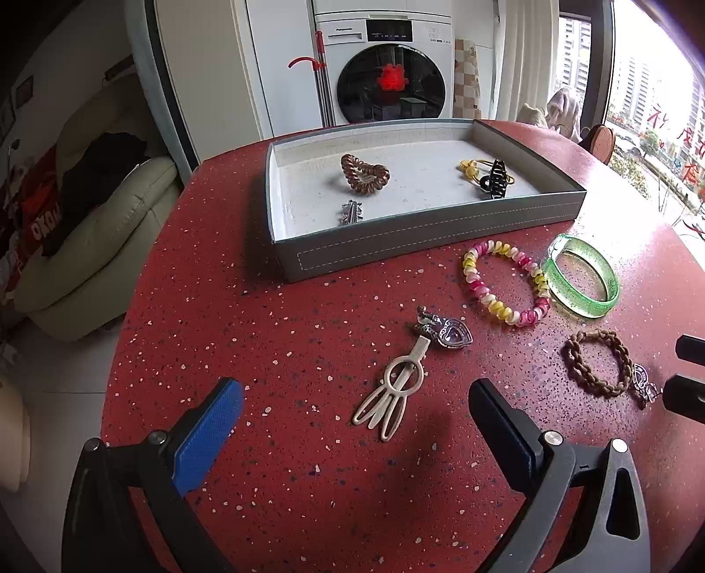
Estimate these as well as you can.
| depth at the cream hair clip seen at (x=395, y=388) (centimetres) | 12.9 |
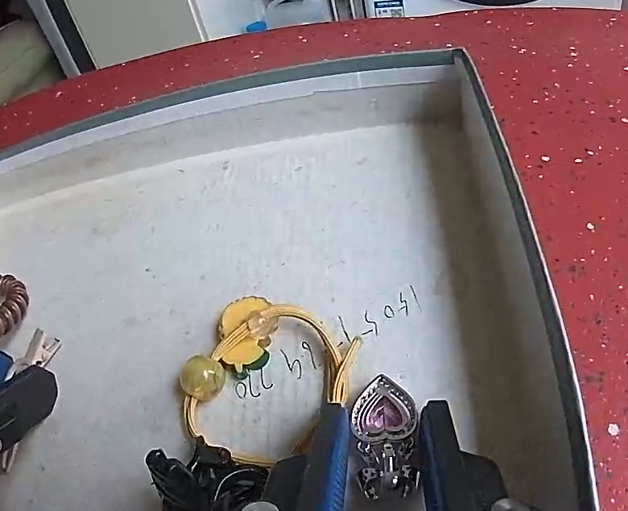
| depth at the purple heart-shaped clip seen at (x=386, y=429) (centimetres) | 12.3 |
